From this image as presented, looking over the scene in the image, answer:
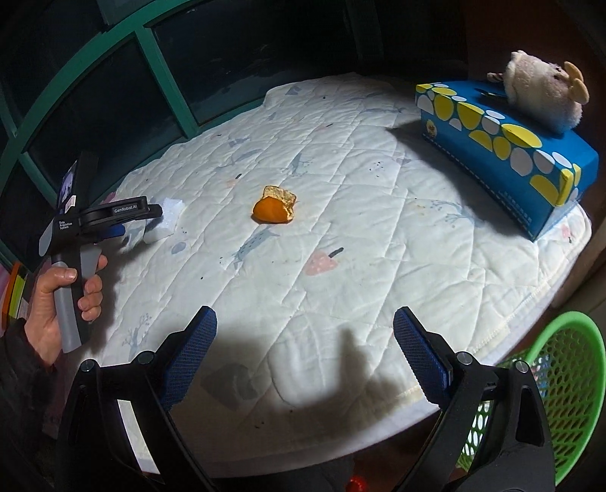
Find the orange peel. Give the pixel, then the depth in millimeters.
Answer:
[275, 207], 242 millimeters

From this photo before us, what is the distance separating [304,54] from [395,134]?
1.602 ft

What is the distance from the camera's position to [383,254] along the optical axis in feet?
0.64

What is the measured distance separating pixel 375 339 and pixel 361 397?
0.144 feet

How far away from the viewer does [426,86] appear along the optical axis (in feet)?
0.71

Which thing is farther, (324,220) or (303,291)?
(324,220)

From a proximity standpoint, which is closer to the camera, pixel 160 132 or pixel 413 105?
pixel 413 105

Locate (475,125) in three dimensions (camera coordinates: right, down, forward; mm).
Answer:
(171, -119, 164)

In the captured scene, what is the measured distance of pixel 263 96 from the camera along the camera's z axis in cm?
60.4

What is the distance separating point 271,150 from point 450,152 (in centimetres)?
27.9

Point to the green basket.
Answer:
[561,397]

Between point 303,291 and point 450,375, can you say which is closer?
point 450,375

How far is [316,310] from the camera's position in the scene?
18.1cm

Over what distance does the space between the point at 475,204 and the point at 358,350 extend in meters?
0.19

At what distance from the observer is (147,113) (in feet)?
1.63

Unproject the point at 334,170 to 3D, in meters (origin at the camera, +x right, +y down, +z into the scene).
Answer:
(0.038, -0.094, 0.286)

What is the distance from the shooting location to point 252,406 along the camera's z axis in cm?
14.1

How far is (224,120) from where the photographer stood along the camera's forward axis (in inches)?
23.18

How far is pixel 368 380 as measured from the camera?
0.446 feet
